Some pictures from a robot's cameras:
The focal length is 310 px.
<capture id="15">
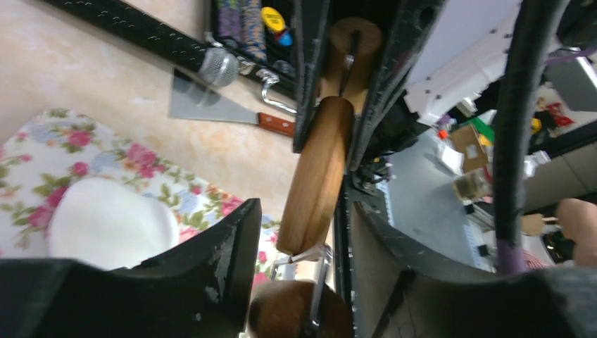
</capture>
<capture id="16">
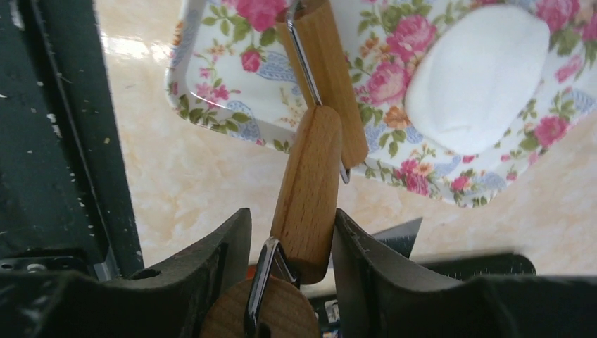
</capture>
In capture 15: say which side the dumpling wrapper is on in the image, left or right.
Left.
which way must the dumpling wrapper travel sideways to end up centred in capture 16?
Left.
